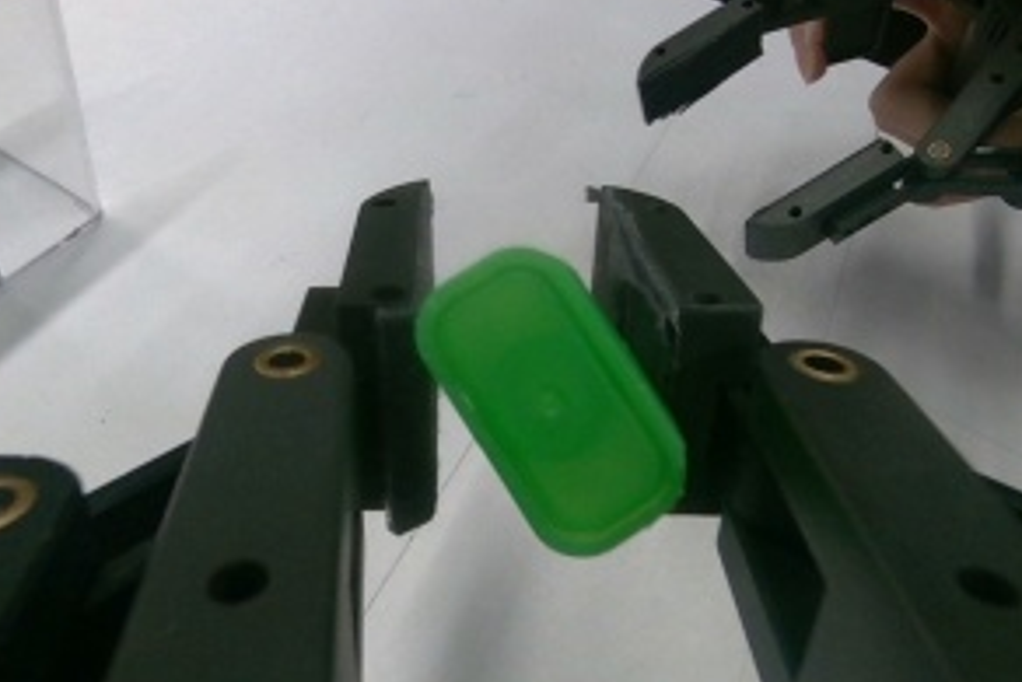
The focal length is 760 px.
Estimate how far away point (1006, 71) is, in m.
0.186
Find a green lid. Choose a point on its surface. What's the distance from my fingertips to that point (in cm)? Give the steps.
Where the fingertips would meet: pixel (495, 289), depth: about 10.8 cm
Green lid: pixel (526, 354), depth: about 8.1 cm
Ahead = object depth - fingertip depth = 8.1 - 10.8 = -2.7 cm
Right of the fingertips: about 0.2 cm
Down from the fingertips: about 0.8 cm
Distance = sqrt(ahead^2 + right^2 + down^2) = sqrt((-2.7)^2 + 0.2^2 + 0.8^2) = 2.8 cm
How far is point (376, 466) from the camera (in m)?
0.088
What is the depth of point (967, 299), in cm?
32.4
